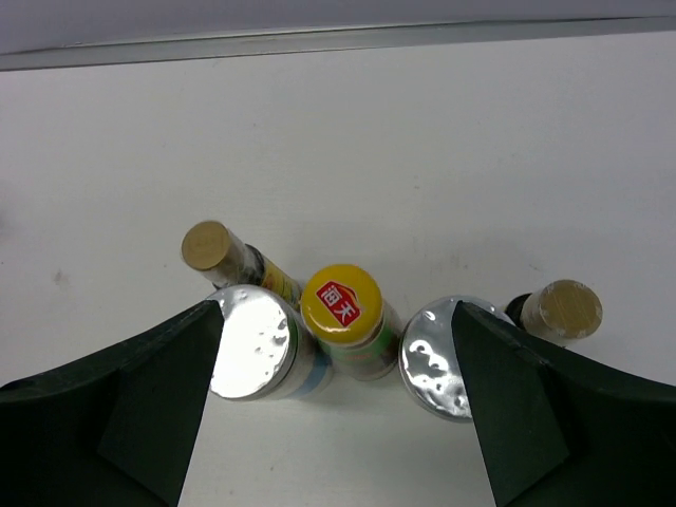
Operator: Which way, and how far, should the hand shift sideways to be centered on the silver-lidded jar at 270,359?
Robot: left 0.031 m
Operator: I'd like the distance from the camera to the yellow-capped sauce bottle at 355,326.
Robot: around 0.162 m
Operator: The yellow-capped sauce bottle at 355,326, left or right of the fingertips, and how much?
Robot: right 0.008 m
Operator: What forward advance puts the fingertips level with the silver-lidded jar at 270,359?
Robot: around 0.011 m
